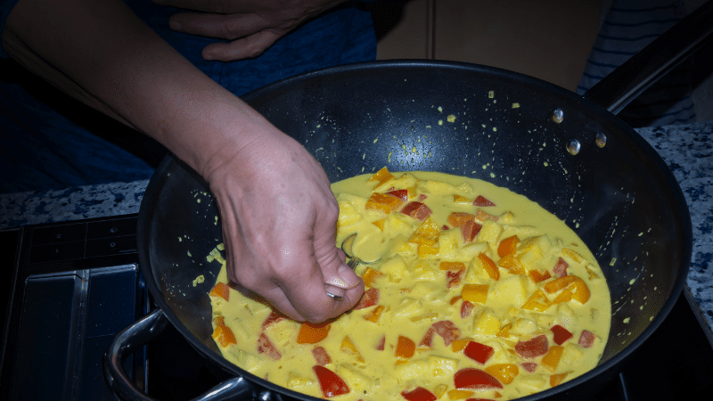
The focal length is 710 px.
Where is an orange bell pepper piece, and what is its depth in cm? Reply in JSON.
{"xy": [568, 282], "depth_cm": 45.8}
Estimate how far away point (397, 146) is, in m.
0.542
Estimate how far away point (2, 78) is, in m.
0.518
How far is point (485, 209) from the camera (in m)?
0.520
